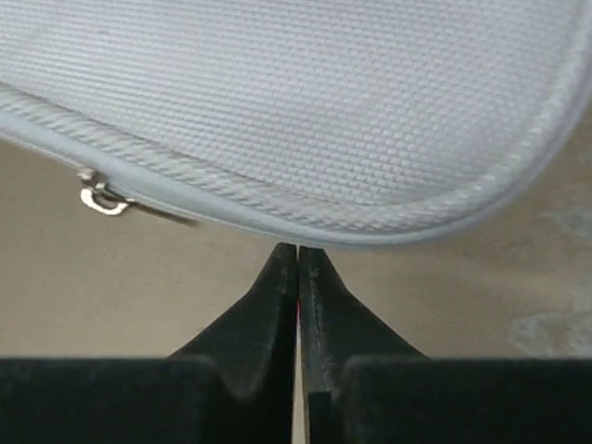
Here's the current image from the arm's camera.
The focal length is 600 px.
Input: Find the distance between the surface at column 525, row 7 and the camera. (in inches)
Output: 4.2 in
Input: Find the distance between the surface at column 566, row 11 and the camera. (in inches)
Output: 4.1 in
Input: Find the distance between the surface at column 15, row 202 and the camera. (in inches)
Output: 9.1 in
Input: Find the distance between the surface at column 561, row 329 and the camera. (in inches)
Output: 7.3 in
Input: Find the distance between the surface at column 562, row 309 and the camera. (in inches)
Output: 7.3 in
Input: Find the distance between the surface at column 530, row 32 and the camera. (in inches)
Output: 4.1 in
